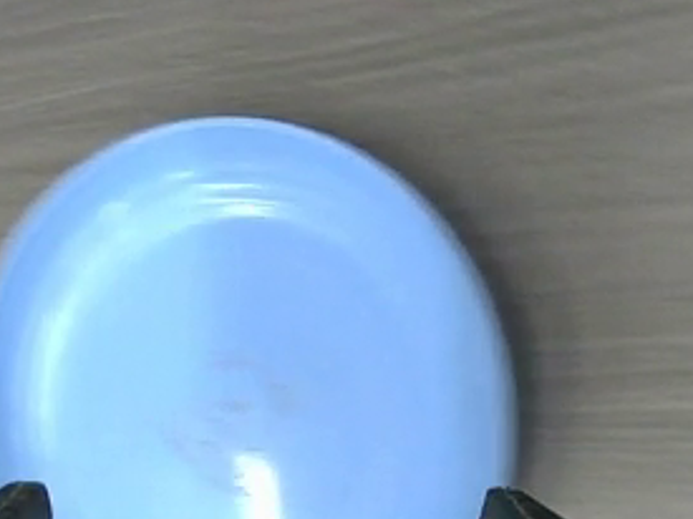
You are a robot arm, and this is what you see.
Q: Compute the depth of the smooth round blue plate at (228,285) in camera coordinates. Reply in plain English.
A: Approximately 334 millimeters.
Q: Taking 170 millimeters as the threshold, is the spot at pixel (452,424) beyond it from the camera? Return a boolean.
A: True
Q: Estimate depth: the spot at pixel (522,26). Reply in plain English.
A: Its depth is about 311 millimeters.
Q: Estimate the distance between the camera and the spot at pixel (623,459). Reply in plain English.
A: Roughly 287 millimeters from the viewpoint.
